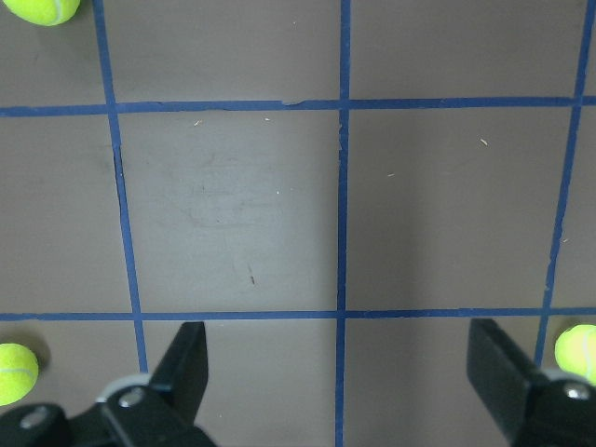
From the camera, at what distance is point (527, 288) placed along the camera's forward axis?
0.501m

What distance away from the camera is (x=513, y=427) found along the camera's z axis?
0.107m

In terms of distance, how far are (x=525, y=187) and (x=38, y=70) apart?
0.519 metres

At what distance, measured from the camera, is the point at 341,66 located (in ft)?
1.426

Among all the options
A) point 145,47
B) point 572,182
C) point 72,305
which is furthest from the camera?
point 72,305

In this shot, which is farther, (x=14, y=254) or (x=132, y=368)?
(x=132, y=368)

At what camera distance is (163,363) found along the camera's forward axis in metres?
0.116

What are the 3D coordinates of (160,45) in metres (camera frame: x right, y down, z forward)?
(-0.143, -0.175, 0.429)

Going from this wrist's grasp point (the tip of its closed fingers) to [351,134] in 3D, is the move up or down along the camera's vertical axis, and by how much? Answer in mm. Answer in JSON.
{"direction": "up", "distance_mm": 130}

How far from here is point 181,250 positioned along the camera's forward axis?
0.488 meters

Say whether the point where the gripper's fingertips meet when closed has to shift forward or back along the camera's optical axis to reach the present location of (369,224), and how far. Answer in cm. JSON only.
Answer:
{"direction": "forward", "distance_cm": 32.1}

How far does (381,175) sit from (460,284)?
0.522 ft

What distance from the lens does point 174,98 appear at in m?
0.443

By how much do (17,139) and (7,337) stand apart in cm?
24.0

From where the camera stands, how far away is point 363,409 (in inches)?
21.48

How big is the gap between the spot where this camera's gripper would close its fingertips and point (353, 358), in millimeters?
390

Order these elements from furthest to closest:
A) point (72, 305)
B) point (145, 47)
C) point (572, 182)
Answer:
point (72, 305) > point (572, 182) > point (145, 47)

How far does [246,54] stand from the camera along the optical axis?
0.432m

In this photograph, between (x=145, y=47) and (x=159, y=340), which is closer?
(x=145, y=47)

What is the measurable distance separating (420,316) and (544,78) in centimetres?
28.6

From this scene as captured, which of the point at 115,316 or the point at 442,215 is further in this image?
the point at 115,316

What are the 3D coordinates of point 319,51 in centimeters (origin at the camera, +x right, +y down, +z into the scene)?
(1.4, -16.9, 43.1)

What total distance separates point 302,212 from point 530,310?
11.49 inches

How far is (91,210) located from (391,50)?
35.8cm

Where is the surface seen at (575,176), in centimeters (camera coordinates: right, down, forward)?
(29.0, -4.9, 46.6)

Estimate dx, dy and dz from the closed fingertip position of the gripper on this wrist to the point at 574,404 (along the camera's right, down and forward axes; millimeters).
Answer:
(46, 1, -66)

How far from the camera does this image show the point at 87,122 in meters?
0.449
